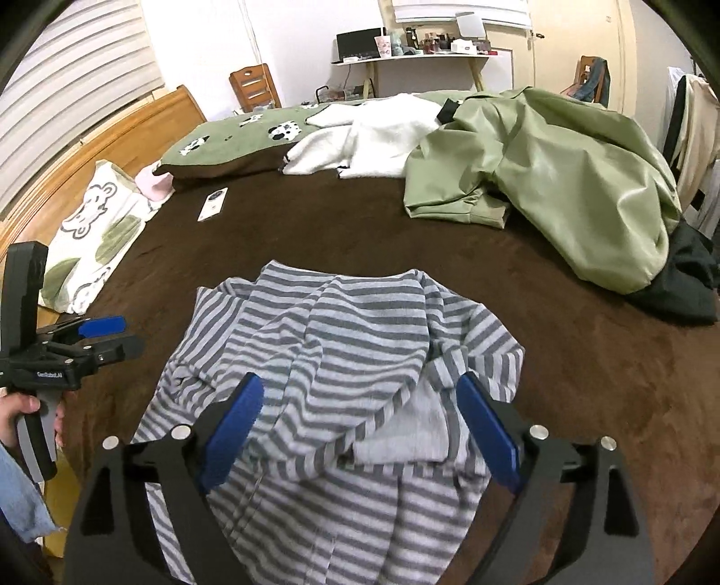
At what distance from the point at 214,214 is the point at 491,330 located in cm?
71.7

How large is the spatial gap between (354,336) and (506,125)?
52.7 cm

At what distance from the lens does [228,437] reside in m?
0.079

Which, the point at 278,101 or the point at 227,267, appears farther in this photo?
the point at 278,101

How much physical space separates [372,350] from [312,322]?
2.99 inches

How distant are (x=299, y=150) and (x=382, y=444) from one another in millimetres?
718

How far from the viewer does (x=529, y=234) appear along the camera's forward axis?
0.388 metres

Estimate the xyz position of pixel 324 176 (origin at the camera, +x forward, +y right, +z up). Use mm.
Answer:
(650, -85, 313)

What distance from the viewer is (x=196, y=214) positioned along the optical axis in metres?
0.703

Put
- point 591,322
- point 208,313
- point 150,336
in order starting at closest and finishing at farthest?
point 591,322 < point 208,313 < point 150,336

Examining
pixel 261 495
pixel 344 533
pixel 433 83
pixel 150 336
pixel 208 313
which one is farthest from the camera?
pixel 433 83

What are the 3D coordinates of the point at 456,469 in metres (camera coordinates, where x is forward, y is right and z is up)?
(0.192, 0.082, -0.142)

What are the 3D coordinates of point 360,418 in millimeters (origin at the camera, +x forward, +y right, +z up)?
(229, 2, -103)

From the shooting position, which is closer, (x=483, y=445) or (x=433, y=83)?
(x=483, y=445)

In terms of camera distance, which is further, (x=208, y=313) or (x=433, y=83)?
(x=433, y=83)

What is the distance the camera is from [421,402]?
238 millimetres

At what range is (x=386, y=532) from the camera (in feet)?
0.590

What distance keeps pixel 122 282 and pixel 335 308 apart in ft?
2.311

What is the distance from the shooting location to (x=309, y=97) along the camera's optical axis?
1.755 meters

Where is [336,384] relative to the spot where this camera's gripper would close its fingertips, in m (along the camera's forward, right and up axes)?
(0.141, -0.023, -0.048)

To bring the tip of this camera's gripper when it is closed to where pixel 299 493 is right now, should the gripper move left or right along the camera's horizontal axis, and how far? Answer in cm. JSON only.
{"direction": "left", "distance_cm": 5.8}

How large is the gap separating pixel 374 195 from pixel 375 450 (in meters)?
0.476

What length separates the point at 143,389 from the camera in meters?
0.336

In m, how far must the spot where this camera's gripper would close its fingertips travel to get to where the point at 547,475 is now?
0.094

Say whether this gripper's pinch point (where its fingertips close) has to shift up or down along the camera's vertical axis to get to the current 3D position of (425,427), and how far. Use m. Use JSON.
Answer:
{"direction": "down", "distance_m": 0.073}

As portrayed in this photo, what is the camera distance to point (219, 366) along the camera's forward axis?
311mm

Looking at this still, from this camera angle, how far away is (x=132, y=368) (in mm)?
369
